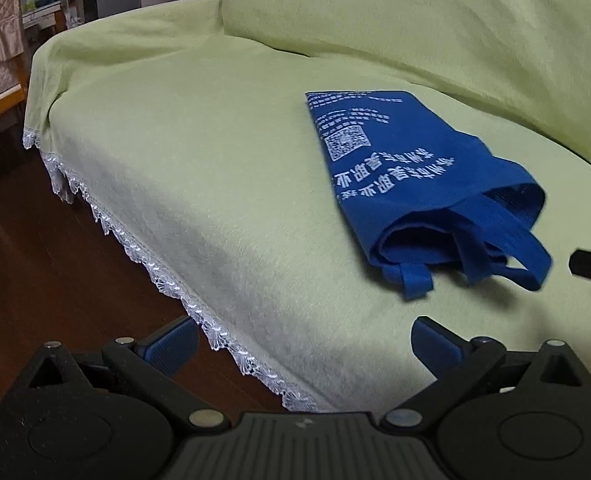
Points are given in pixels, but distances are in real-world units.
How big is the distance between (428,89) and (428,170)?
0.394 meters

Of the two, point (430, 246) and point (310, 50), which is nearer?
point (430, 246)

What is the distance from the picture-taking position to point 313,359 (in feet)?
0.914

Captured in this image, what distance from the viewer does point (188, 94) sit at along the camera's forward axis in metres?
0.527

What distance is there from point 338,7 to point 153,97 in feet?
1.446

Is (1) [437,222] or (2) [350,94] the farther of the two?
(2) [350,94]

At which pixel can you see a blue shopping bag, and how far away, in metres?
(401, 165), 0.292 metres

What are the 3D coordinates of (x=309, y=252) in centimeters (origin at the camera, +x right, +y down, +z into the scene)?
(1.2, 1.1, 28.3)

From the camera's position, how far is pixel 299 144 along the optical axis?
397mm

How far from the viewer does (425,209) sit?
219mm

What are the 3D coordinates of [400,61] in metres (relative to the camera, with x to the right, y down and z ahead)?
(0.211, -0.367, 0.596)

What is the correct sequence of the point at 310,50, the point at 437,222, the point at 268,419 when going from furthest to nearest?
the point at 310,50 → the point at 437,222 → the point at 268,419

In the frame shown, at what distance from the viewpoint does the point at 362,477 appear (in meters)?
0.045

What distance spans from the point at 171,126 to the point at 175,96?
121 mm

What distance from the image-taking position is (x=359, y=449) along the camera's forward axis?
5.2 centimetres

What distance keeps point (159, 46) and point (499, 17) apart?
795mm

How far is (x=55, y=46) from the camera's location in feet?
1.749

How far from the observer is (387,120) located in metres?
0.369
